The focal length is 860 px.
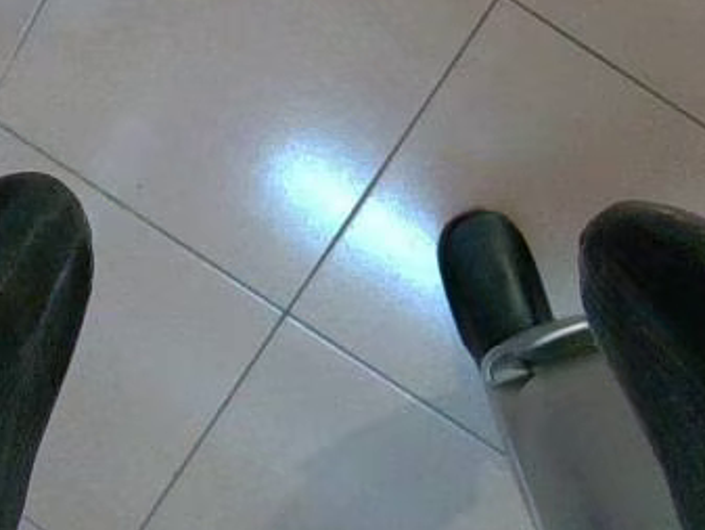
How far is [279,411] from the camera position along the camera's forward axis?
72.1 cm

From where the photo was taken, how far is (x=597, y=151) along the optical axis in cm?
64.0

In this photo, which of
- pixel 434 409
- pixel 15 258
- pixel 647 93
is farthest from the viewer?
pixel 434 409

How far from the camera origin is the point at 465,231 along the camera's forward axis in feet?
2.085

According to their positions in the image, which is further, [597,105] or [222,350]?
[222,350]

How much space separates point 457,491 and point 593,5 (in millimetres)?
402

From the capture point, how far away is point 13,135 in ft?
2.225

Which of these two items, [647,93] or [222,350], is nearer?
[647,93]

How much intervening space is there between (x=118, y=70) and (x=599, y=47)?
0.370 m

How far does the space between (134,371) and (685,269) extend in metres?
0.682

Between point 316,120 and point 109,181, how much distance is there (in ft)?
0.595

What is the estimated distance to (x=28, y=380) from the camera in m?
0.081

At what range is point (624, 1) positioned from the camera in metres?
0.607

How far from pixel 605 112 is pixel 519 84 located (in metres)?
0.066

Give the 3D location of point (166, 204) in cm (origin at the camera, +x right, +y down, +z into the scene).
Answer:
(-15.4, -5.0, 68.3)

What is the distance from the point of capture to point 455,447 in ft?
2.336

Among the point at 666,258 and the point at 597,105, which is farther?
the point at 597,105

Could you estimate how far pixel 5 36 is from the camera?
0.655 meters

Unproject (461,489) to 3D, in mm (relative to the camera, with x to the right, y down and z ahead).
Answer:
(89, 186, 721)

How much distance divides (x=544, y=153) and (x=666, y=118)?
90 mm

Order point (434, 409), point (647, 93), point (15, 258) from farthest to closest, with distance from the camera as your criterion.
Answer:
point (434, 409)
point (647, 93)
point (15, 258)

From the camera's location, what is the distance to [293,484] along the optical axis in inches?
29.08

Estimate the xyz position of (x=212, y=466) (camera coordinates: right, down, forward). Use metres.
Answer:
(-0.124, 0.176, 0.742)
